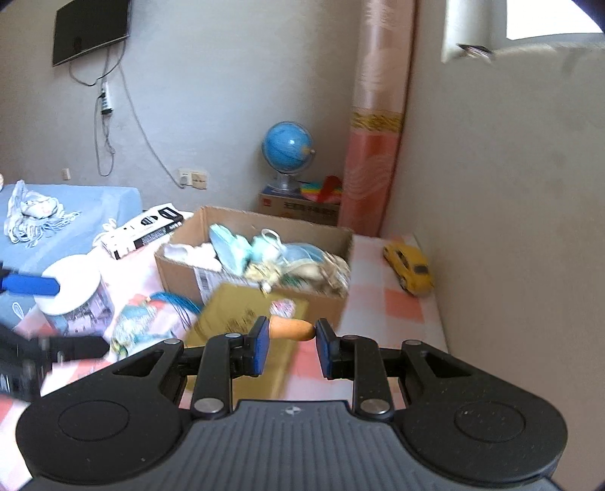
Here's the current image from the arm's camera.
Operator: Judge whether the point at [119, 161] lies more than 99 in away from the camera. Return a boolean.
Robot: False
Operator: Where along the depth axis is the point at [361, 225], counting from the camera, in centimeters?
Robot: It's 90.9 cm away.
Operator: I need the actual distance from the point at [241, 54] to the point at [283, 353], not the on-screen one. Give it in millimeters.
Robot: Looks like 1261 mm.
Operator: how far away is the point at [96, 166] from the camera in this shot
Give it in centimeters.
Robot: Its depth is about 139.5 cm.
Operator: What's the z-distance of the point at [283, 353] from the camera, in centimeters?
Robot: 22.1 cm, roughly.
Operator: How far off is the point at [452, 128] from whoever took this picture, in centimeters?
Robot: Somewhere near 37.7 cm.
